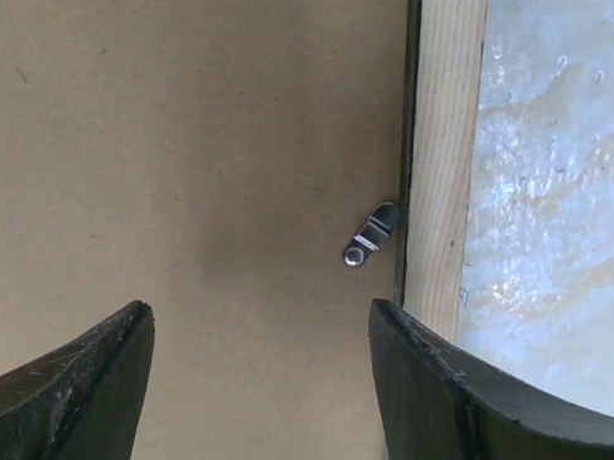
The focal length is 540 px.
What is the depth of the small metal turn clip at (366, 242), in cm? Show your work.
True span ≈ 2.3 cm
Edges: (350, 264), (396, 204)
Apparent span = sqrt((396 - 350)^2 + (264 - 204)^2) = 76 px
Depth = focal length * true span / apparent span = 540 * 2.3 / 76 = 16.3 cm
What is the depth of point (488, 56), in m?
0.15
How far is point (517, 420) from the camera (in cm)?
7.1
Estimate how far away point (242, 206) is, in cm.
16.3
